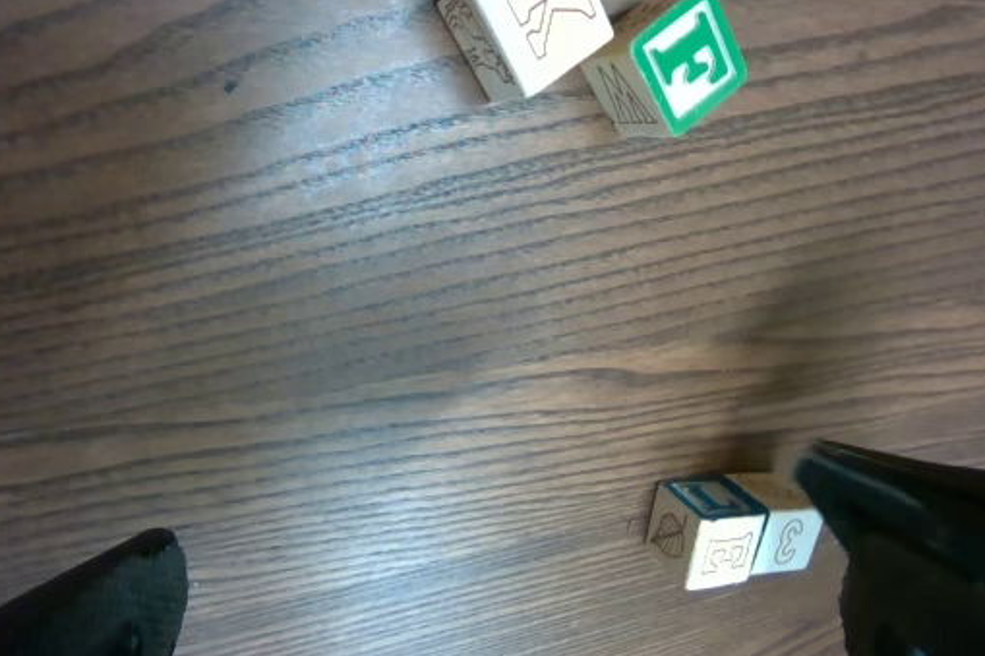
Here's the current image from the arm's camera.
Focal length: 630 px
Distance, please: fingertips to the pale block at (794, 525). Estimated at 191 mm.
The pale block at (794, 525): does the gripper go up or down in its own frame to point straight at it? It's down in the gripper's frame.
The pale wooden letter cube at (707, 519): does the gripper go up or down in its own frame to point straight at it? You'd move down.
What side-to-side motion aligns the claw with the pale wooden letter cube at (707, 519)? Looks like 74 mm right.
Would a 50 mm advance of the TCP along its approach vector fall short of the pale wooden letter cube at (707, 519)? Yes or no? Yes
